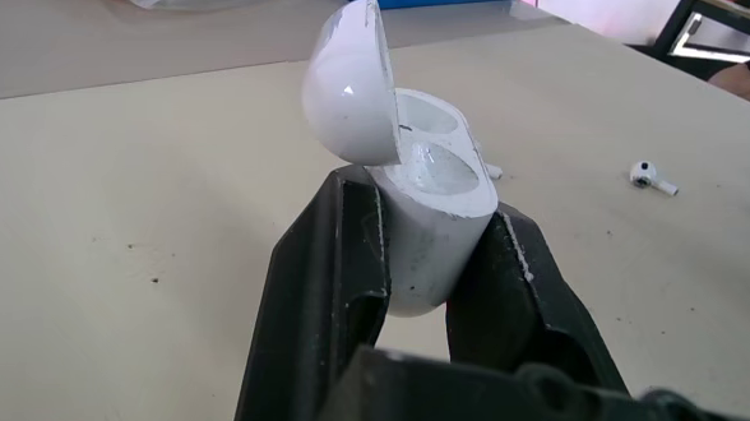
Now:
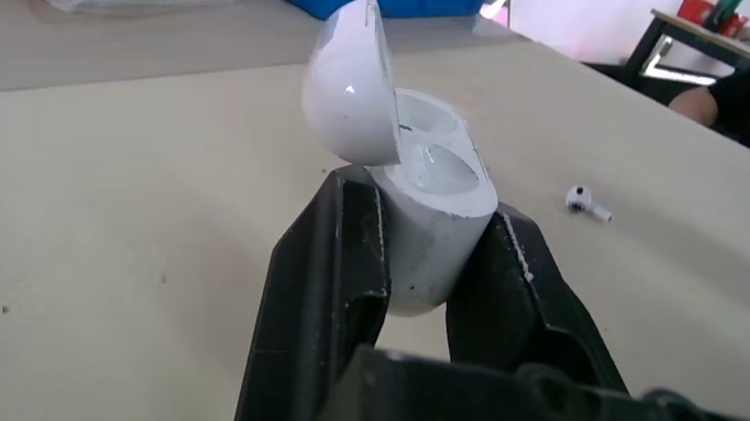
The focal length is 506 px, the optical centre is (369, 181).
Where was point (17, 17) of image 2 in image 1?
[99, 16]
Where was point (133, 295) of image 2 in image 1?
[260, 266]
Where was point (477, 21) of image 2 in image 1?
[513, 4]
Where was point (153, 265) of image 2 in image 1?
[271, 240]
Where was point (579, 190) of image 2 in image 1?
[644, 166]
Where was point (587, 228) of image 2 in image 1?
[649, 204]
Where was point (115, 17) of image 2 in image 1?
[184, 13]
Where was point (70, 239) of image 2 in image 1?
[195, 217]
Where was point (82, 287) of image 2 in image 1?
[215, 260]
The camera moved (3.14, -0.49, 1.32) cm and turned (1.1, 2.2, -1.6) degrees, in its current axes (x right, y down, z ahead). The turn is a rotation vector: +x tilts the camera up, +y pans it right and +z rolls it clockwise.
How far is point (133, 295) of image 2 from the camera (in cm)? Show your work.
In image 1: (260, 266)
Lens distortion: small
Corrected for the turn = (260, 266) rotated by (-1.1, -2.2, 1.6) degrees = (237, 273)
Disparity in x = 237 - 133 = 104 px
Pixels from centre = 237 - 369 = -132 px
Depth = (focal length * move right - pixels from centre * move ahead) / disparity = (506 * 3.14 - (-132) * 1.32) / 104 = (1588.84 - (-174.24)) / 104 = 1763.08 / 104 = 17.0 cm
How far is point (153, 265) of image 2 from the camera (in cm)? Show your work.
In image 1: (271, 240)
Lens distortion: small
Corrected for the turn = (271, 240) rotated by (-1.1, -2.2, 1.6) degrees = (249, 247)
Disparity in x = 249 - 153 = 96 px
Pixels from centre = 249 - 369 = -120 px
Depth = (focal length * move right - pixels from centre * move ahead) / disparity = (506 * 3.14 - (-120) * 1.32) / 96 = (1588.84 - (-158.4)) / 96 = 1747.24 / 96 = 18.2 cm
